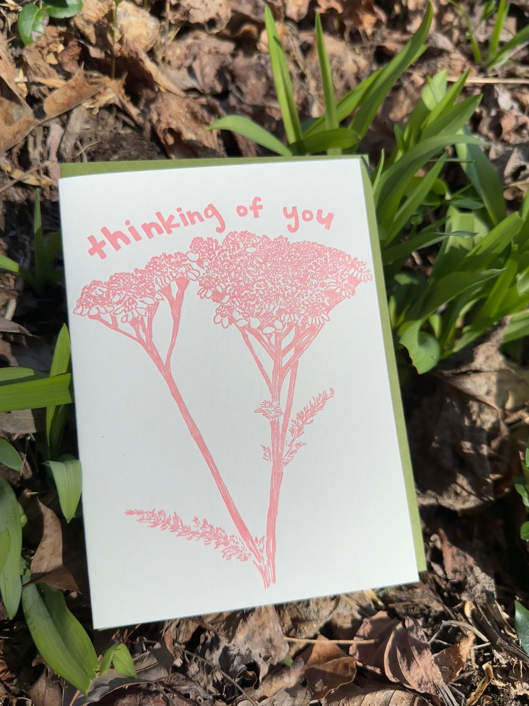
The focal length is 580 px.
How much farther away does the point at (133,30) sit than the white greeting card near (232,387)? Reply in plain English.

7.8 centimetres more distance.

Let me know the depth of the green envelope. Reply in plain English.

It's about 24.0 centimetres away.

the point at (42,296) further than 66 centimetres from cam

no

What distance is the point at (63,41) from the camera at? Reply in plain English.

29.7 centimetres.

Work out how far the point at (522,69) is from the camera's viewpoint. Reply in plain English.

The point at (522,69) sits about 34.5 centimetres away.

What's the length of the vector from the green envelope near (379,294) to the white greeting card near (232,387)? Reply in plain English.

7.3 centimetres

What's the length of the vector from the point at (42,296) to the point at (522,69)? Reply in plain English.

They're about 30.4 centimetres apart.

